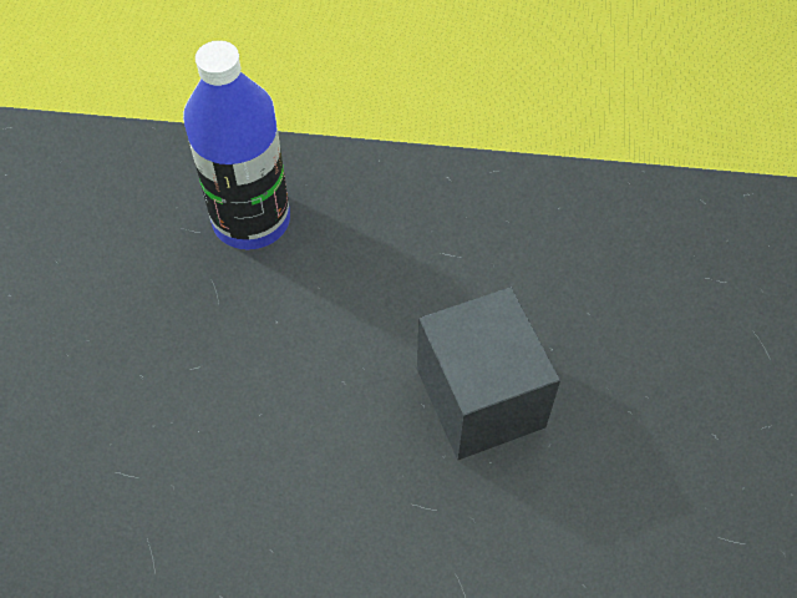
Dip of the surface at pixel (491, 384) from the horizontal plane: 0 deg
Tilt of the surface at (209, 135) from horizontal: 61 deg
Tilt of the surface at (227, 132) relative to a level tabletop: 61 deg
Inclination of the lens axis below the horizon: 59 deg
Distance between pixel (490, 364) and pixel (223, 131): 0.257 m
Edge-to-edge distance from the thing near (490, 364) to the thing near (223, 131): 0.172 m
